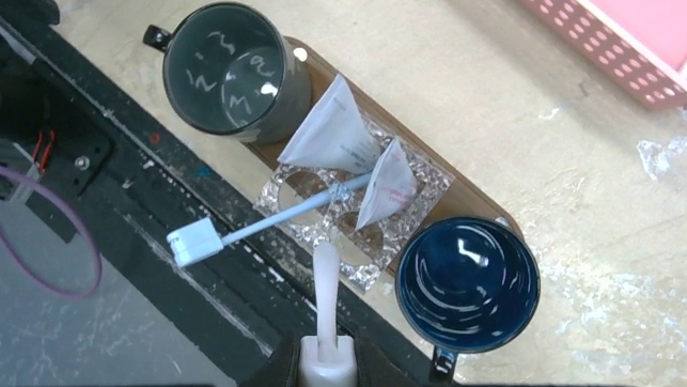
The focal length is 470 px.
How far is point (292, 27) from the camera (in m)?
0.420
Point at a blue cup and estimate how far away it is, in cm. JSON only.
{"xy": [469, 275], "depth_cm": 37.8}
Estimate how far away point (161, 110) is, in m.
0.453
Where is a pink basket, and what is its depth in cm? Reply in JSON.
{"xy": [633, 10], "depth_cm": 36.0}
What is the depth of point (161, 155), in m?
0.457
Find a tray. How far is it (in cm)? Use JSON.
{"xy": [466, 200], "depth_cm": 37.1}
